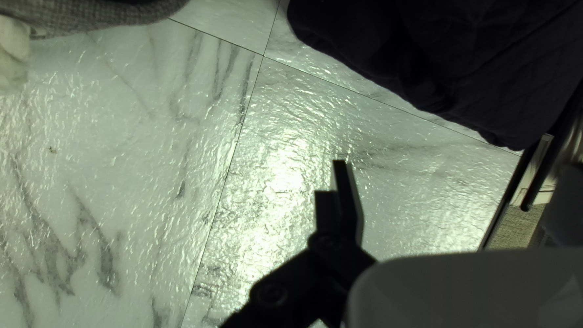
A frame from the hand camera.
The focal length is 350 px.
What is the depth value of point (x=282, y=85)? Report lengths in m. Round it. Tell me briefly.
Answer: Depth: 0.26 m.
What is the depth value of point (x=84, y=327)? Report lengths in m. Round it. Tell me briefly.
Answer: Depth: 0.26 m.
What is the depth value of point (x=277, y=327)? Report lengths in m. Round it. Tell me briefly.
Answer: Depth: 0.09 m.
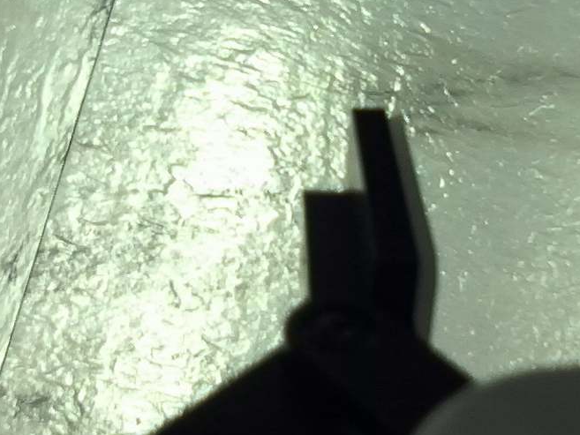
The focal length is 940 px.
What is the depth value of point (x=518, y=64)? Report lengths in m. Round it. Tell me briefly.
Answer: Depth: 0.32 m.
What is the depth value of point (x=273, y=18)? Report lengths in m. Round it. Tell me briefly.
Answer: Depth: 0.27 m.
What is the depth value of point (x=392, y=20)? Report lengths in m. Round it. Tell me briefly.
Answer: Depth: 0.29 m.
